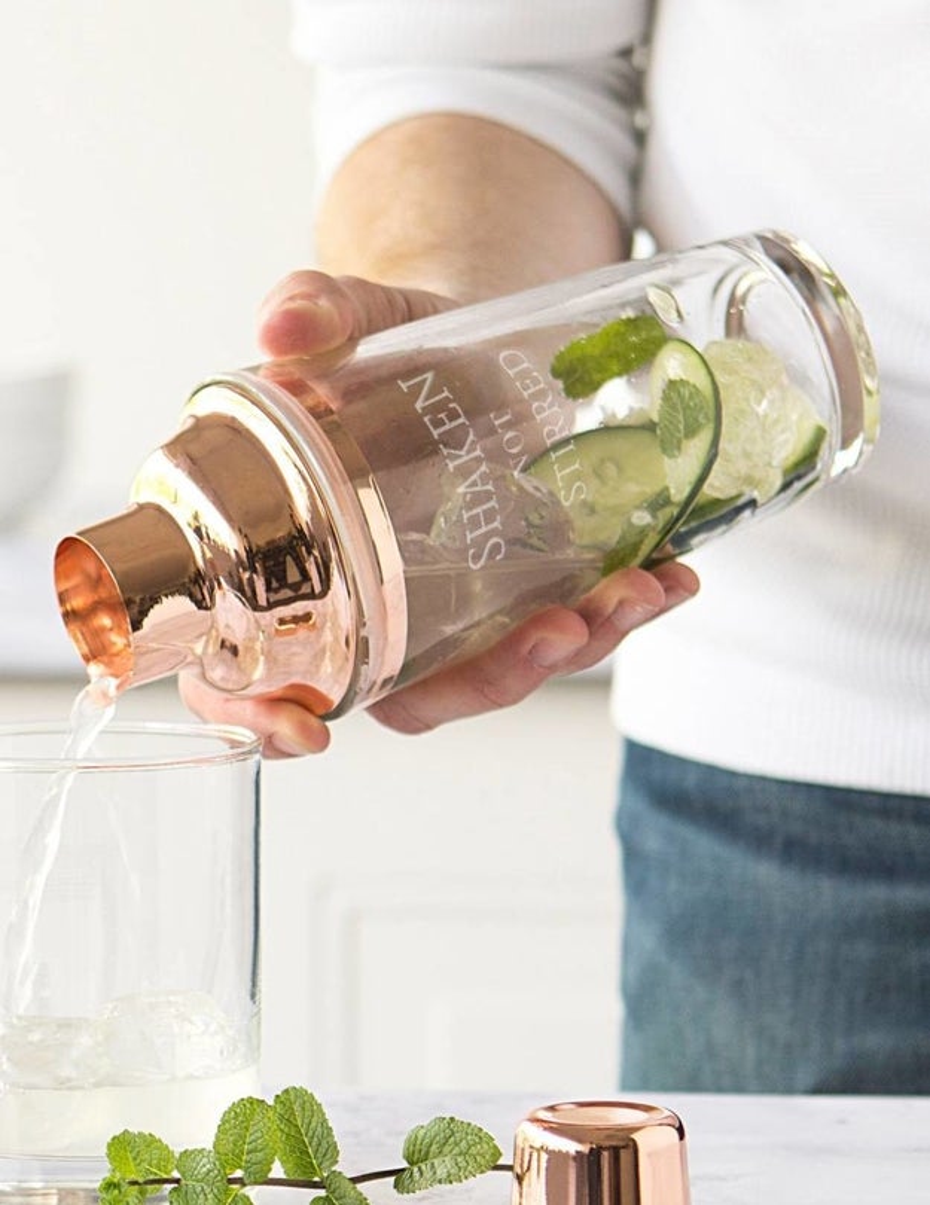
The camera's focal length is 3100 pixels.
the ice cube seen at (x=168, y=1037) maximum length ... 3 centimetres
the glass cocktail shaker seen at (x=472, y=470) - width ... 8 centimetres
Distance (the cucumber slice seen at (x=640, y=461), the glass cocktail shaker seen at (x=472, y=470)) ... 5 centimetres
